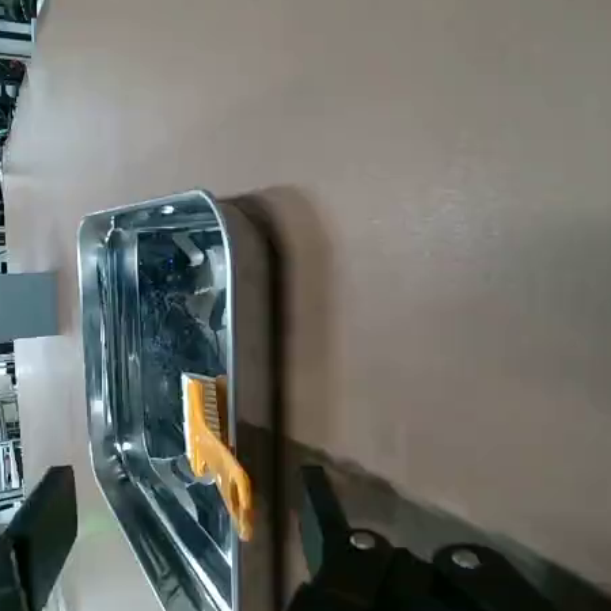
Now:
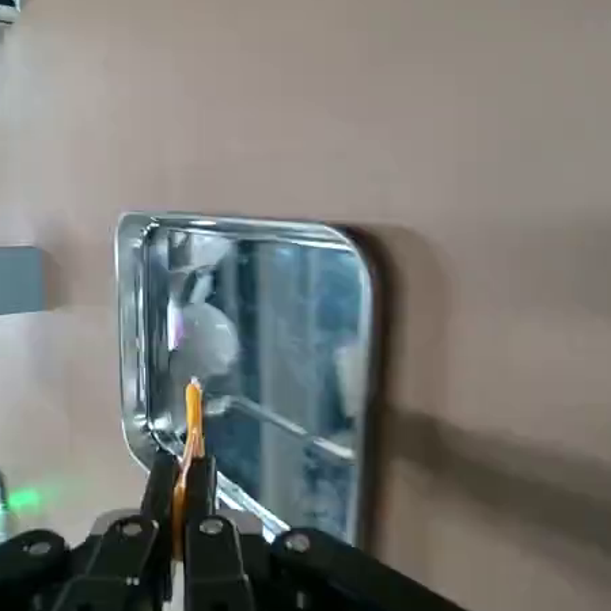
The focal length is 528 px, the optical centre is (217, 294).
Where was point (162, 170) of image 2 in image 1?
[119, 170]
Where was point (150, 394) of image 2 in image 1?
[117, 413]
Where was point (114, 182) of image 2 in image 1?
[92, 192]
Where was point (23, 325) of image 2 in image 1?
[46, 350]
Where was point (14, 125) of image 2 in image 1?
[38, 155]
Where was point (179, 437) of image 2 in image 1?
[140, 459]
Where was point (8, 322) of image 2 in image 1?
[40, 350]
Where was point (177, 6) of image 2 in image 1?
out of view
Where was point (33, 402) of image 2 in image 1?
[55, 430]
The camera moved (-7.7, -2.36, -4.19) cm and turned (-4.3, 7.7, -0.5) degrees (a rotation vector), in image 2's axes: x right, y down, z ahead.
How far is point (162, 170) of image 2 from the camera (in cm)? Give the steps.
In image 1: (119, 170)
Lens distortion: small
Without the rotation = (119, 170) rotated by (4.3, -7.7, 0.5) degrees = (42, 121)
Disparity in x = 42 - 162 = -120 px
Pixels from centre = 42 - 217 = -175 px
Depth = (focal length · move right - pixels from centre · move ahead) / disparity = (528 · (-7.7) - (-175) · (-4.19)) / (-120) = (-4065.6 - 733.25) / (-120) = -4798.85 / (-120) = 40.0 cm
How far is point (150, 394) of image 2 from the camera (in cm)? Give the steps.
In image 1: (117, 413)
Lens distortion: small
Without the rotation = (117, 413) rotated by (4.3, -7.7, 0.5) degrees = (42, 374)
Disparity in x = 42 - 150 = -108 px
Pixels from centre = 42 - 217 = -175 px
Depth = (focal length · move right - pixels from centre · move ahead) / disparity = (528 · (-7.7) - (-175) · (-4.19)) / (-108) = (-4065.6 - 733.25) / (-108) = -4798.85 / (-108) = 44.4 cm
